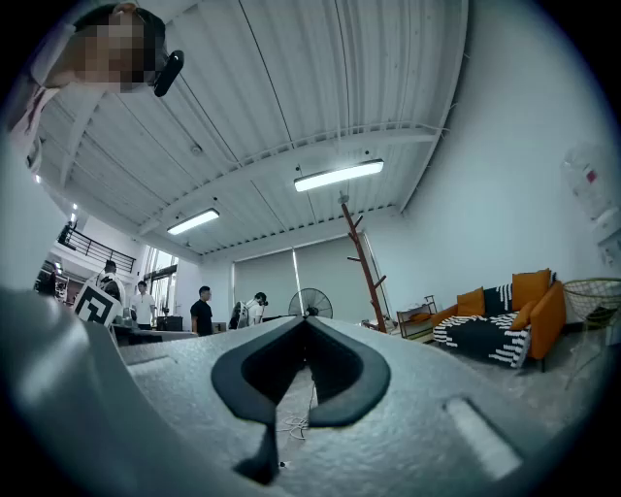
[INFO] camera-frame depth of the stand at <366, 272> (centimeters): 79
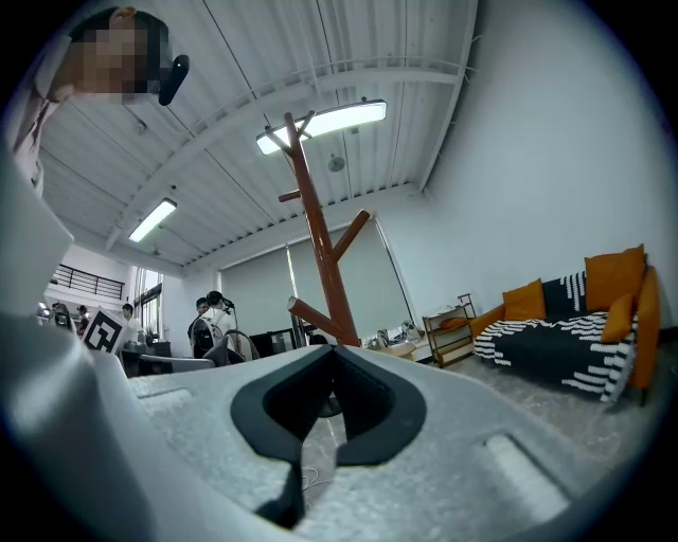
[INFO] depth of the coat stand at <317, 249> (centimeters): 26
